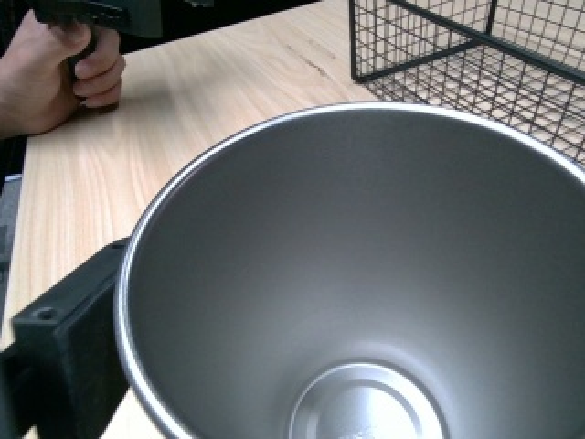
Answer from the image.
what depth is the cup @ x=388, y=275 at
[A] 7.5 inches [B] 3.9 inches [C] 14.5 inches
[B]
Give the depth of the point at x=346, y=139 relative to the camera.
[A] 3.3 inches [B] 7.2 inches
[A]
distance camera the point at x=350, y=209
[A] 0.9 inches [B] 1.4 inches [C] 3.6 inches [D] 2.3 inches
[C]
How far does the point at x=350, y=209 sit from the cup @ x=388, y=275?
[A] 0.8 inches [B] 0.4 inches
[A]
